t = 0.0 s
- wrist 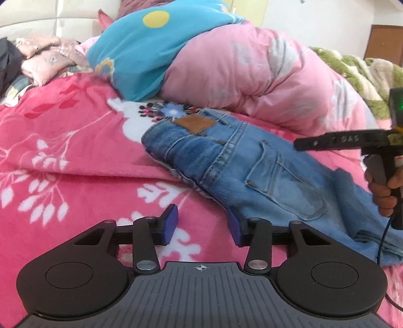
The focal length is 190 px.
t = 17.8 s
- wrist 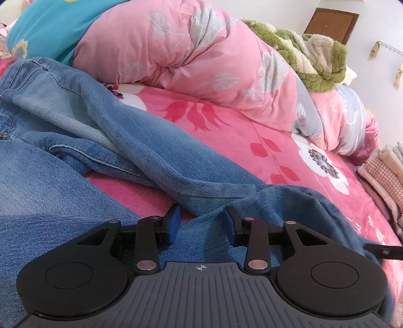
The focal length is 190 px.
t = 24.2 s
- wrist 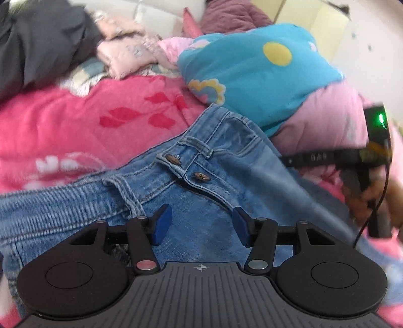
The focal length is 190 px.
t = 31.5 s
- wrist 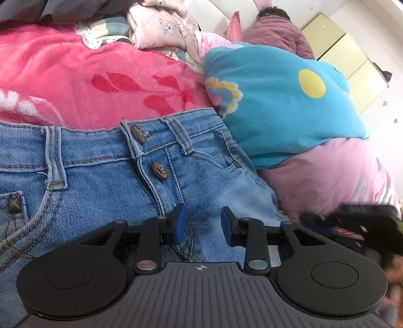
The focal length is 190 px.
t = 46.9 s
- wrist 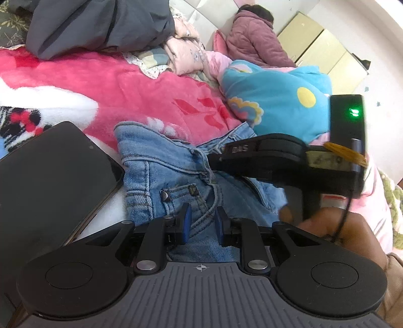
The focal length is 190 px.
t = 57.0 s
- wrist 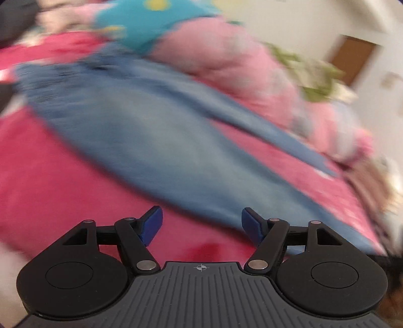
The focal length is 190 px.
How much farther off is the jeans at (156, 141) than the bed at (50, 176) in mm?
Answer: Roughly 88 mm farther from the camera.
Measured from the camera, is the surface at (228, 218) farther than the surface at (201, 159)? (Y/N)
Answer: N.
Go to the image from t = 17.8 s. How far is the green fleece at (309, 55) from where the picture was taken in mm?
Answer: The depth is 395 mm.
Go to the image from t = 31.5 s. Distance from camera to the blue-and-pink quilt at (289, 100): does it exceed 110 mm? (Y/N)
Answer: Y.
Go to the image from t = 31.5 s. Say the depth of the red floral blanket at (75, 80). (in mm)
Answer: 156 mm from the camera.
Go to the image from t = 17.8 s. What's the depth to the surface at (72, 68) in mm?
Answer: About 203 mm.
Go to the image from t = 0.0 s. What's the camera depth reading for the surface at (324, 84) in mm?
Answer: It's roughly 325 mm from the lens.
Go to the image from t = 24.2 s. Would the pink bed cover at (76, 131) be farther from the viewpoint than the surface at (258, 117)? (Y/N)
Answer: N.
